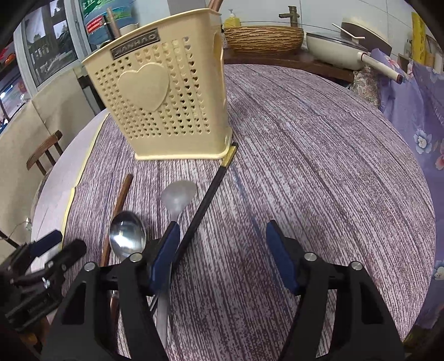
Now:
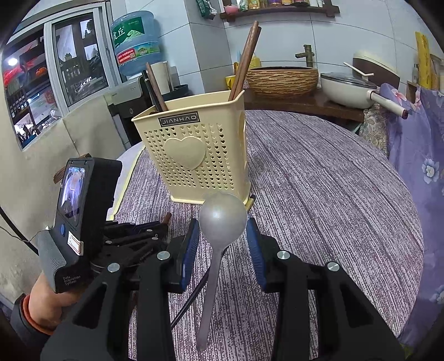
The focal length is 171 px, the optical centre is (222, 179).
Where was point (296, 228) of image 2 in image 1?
[297, 182]
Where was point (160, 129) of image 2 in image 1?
[112, 64]
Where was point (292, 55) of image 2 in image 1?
[275, 15]
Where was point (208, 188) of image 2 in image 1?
[176, 136]
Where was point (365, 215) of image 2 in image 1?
[375, 171]
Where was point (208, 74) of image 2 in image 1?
hidden
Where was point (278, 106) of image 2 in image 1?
[260, 62]
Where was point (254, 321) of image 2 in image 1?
[253, 318]
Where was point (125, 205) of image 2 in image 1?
[87, 173]
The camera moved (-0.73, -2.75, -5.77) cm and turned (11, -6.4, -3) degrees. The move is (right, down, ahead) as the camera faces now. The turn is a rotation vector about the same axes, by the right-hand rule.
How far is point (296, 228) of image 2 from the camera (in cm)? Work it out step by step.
Match in image 1: (297, 182)
Lens distortion: too large to triangulate
Depth ≈ 20.4 cm
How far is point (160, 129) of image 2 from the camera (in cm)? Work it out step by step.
Match in image 1: (112, 64)
Lens distortion: too large to triangulate
Depth ≈ 19.4 cm
